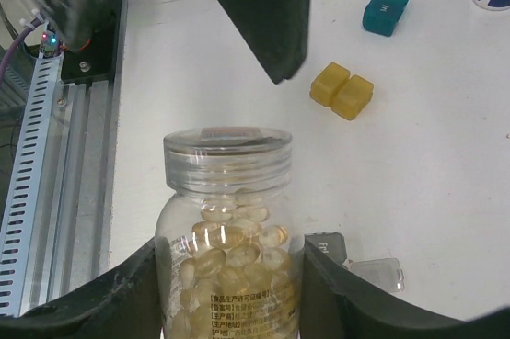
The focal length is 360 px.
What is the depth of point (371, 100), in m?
0.39
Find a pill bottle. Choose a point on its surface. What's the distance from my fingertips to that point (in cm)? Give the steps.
Where the fingertips would meet: at (231, 245), depth ≈ 14.9 cm
Pill bottle: at (228, 241), depth ≈ 10.3 cm
Ahead = object depth - fingertip depth = 10.3 - 14.9 = -4.6 cm
Right of the fingertips ≈ 0.0 cm
Down from the fingertips ≈ -0.7 cm
Distance = √(ahead² + right² + down²) = √((-4.6)² + 0.0² + (-0.7)²) = 4.7 cm
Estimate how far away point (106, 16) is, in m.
0.48
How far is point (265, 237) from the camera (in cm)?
10.5
